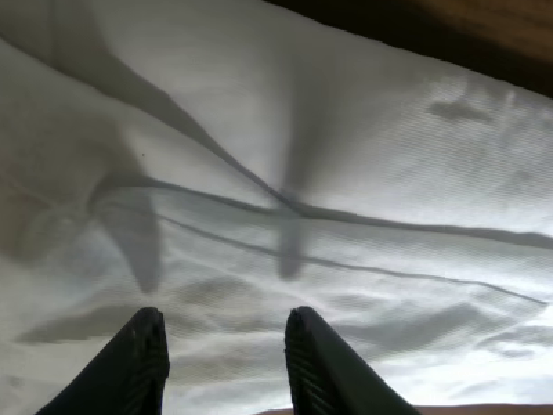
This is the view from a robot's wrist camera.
Find the gripper-frame vertical offset from the pointing axis to the fabric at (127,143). I need it in cm.
Answer: up 3.9
With respect to the gripper, is the fabric located on the left or on the right?
Answer: left
How much further along its pointing direction must the tool tip go to reach the level of the fabric? I need it in cm.
Answer: 0.8
